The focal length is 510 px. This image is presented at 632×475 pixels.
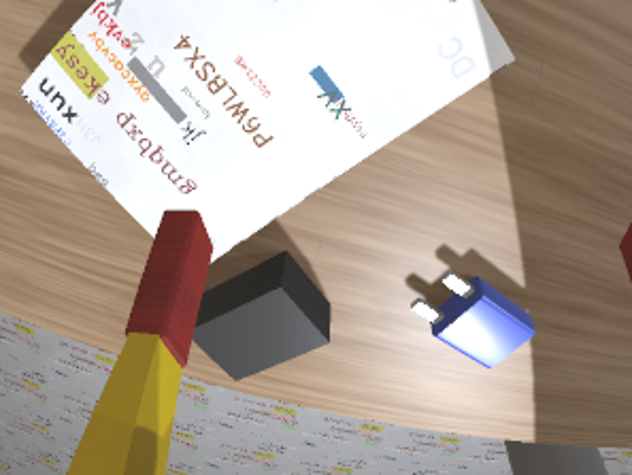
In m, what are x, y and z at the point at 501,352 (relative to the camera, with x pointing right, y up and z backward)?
(0.099, -0.064, -0.259)

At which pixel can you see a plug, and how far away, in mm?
[477,320], 247 mm

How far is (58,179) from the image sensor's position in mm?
235

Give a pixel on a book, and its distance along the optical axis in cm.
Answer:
(269, 41), 18.3 cm

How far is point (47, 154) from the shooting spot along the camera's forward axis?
0.747ft

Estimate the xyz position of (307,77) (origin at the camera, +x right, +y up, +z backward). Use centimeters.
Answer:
(-0.4, 6.1, -19.0)

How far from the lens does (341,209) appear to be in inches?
9.28

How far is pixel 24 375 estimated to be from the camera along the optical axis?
69.82 inches

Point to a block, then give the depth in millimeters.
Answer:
(262, 318), 237 millimeters

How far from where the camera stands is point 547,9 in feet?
0.586

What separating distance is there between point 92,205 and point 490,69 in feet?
0.646

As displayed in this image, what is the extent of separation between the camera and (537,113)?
0.670ft

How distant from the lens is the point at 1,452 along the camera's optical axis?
2.178m

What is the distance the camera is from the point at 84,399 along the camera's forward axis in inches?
71.22
